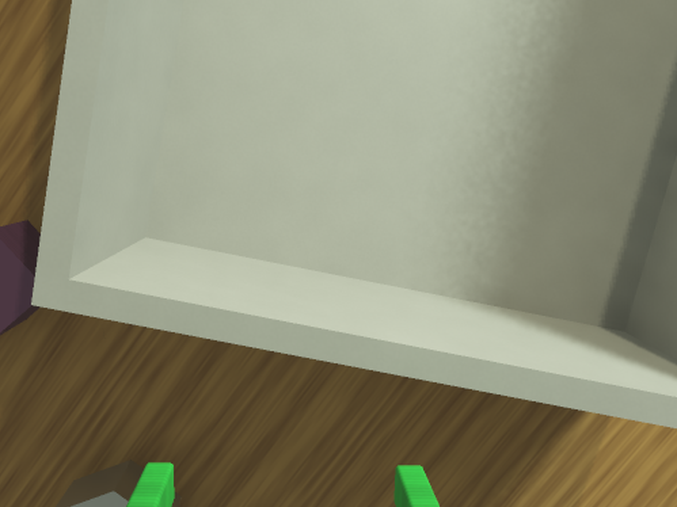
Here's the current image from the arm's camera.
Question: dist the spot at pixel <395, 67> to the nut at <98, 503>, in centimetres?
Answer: 16.8

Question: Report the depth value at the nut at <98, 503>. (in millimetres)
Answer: 190

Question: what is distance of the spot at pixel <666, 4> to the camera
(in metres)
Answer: 0.193

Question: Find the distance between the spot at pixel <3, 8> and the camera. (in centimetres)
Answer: 18.3

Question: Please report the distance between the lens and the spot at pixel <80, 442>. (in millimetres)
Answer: 207

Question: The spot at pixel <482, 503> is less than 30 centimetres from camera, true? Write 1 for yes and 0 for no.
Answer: 1

